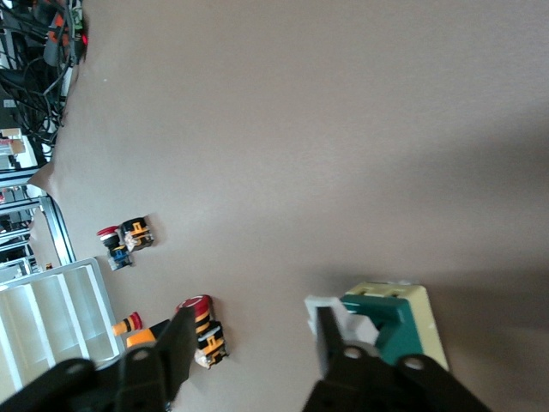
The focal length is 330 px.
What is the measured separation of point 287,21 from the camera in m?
0.20

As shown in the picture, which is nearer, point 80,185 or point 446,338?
point 446,338

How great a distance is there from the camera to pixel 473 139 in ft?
0.46

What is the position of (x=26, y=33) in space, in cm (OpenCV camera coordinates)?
(-45.7, -31.7, 60.1)

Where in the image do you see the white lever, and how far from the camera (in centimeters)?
(319, 302), 16.6 centimeters

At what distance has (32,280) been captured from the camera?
0.79 metres

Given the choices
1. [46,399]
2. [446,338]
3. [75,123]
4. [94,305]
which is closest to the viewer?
[46,399]

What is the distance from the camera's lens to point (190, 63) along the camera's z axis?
11.65 inches

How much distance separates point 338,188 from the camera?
0.20m

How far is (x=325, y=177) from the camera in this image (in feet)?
0.69

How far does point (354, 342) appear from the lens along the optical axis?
125 millimetres

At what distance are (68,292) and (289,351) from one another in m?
0.76

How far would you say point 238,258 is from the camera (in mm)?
314

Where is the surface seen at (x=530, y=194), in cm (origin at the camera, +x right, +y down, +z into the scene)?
(10.0, -0.5, 13.0)

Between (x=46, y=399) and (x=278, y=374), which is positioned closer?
(x=46, y=399)

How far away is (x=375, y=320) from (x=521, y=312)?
6.4 centimetres

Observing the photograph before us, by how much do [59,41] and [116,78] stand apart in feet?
0.63

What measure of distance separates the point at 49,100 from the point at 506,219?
85.9 cm
